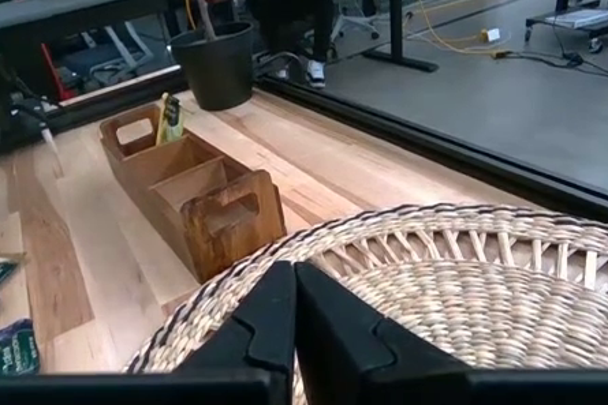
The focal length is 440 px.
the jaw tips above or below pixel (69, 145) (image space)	below
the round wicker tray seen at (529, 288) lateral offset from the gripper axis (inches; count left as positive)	-5.9
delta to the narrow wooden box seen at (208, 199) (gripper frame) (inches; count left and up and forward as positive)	1.8, -2.1, 7.8
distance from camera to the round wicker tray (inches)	10.2
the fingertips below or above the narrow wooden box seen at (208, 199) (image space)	below
